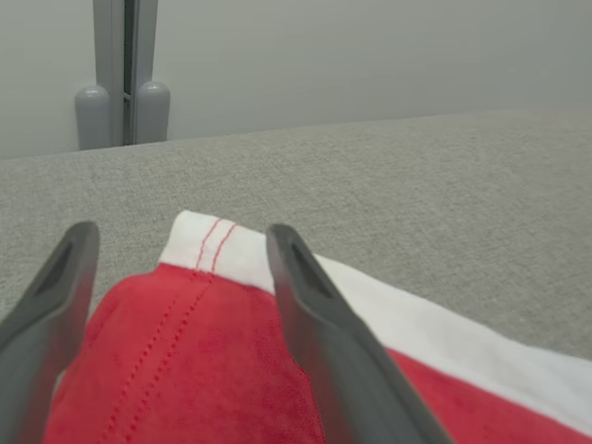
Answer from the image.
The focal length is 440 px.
### I want to know how far the vertical metal post at column 109, row 6 is from the camera. Answer in mm. Digits only.
386

### Assess if point column 260, row 169 is at a larger distance from the camera than point column 169, row 300.
Yes

### Which has the larger depth value, point column 456, row 175 or point column 298, row 288?
point column 456, row 175

### Which is nearer to the camera, would you say: point column 189, row 99 or point column 447, row 258?
point column 447, row 258

### Say the depth of point column 320, row 222. Answer in mm. Digits only.
210

